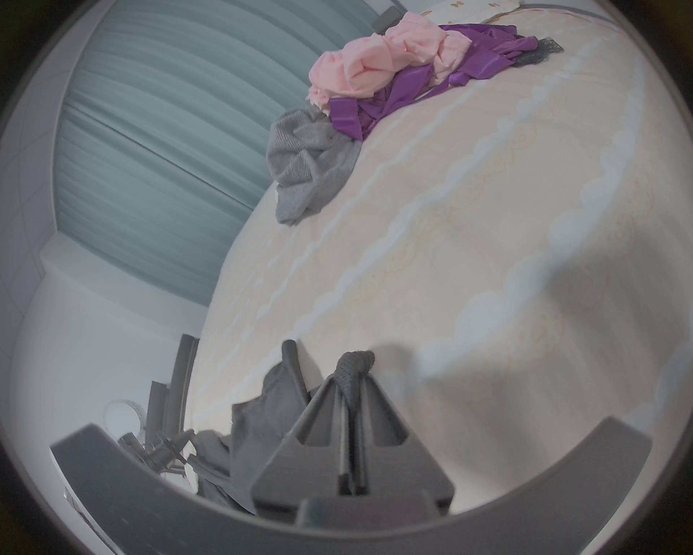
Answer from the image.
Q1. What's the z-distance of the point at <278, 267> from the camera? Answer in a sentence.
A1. The point at <278, 267> sits about 25.5 cm away.

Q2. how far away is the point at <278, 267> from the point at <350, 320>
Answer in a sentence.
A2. It comes to 17.3 cm.

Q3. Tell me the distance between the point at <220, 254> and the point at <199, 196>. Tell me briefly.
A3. Estimated: 64.2 cm.

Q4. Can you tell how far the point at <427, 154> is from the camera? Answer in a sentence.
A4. Its depth is about 12.8 cm.

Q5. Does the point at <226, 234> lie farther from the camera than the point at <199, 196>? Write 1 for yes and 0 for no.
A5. 1

